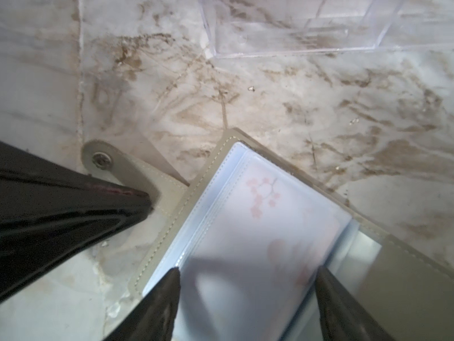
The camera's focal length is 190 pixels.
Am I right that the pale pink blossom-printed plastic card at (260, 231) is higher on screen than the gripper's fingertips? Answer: Yes.
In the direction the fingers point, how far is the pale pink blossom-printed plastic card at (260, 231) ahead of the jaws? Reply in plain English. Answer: Only counting the approach direction, the pale pink blossom-printed plastic card at (260, 231) is forward of the fingertip plane by 1.2 centimetres.
